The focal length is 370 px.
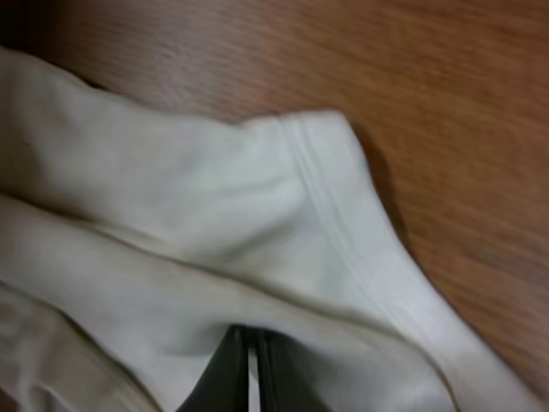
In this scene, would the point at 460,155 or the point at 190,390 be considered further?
the point at 190,390

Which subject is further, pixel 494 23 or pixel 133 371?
pixel 133 371

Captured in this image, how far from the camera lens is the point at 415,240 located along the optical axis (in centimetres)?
9.4

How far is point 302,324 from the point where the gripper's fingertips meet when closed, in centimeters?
1.2

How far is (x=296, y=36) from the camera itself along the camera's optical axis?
3.72 inches

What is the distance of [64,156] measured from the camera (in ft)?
0.367

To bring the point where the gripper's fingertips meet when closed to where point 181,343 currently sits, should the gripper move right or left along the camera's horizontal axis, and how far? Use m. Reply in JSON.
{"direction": "left", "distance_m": 0.024}

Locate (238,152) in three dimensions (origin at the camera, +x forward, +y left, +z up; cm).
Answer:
(9.8, 1.0, 1.4)

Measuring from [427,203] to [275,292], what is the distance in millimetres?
46

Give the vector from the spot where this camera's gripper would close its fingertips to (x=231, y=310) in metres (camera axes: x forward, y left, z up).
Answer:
(0.007, 0.008, 0.006)

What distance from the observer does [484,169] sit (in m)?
0.088

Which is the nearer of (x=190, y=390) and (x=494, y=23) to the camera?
(x=494, y=23)

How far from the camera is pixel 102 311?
0.113 meters

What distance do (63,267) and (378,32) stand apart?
0.363ft

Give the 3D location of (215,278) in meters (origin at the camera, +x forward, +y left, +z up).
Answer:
(0.105, 0.017, -0.021)

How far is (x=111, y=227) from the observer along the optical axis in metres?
0.113

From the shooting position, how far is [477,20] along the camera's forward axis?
8.5 centimetres

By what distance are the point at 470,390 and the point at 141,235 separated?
0.322 feet

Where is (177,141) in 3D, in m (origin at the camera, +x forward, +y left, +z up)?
(0.102, 0.027, 0.018)

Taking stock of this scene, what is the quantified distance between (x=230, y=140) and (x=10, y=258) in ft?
0.271

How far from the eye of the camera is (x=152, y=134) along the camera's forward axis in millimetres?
104

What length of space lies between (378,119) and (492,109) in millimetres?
25

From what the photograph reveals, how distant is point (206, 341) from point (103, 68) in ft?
0.284

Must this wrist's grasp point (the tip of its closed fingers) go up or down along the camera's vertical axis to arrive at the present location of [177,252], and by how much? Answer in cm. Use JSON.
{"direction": "up", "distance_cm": 2.1}

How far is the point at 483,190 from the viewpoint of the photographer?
8.9 centimetres
